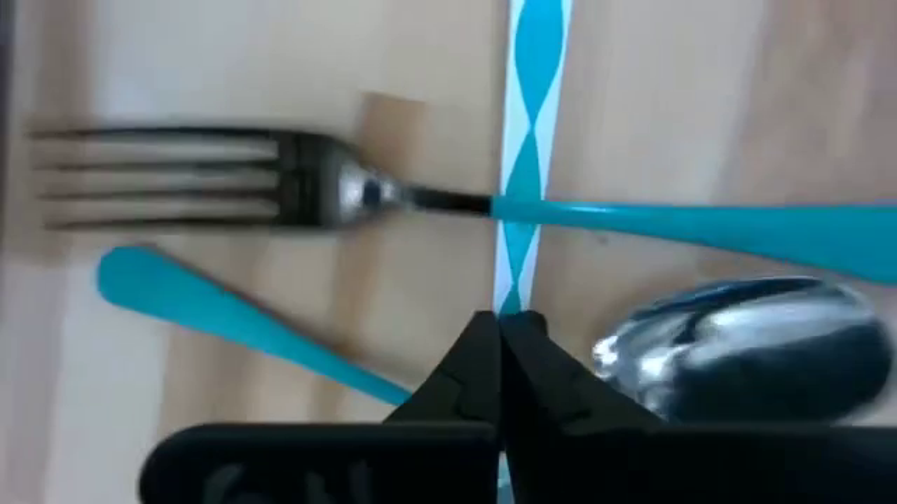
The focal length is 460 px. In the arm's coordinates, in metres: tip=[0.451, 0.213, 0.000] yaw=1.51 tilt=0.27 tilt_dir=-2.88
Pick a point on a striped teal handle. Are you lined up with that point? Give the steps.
Striped teal handle: pixel (530, 140)
Spot straight below the gripper: (499, 329)
Gap right in the picture ≈ 0.006 m
Gap up in the picture ≈ 0.043 m
Picture right, in the arm's axes = (cos(yaw), sin(yaw)) = (cos(1.51), sin(1.51)) = (0.061, 0.998)
Picture up, in the arm's axes = (-sin(yaw), cos(yaw)) = (-0.998, 0.061)
Move = gap right × picture right + gap up × picture up = 0.006 × (0.061, 0.998) + 0.043 × (-0.998, 0.061) = (-0.043, 0.009) m
Target = tip + move = (0.451, 0.213) + (-0.043, 0.009) = (0.408, 0.222) m
Length of the move = √((-0.043)² + 0.009²) = 0.044 m
Lined up (within 0.02 m)? 0.044 ≥ 0.02, so no
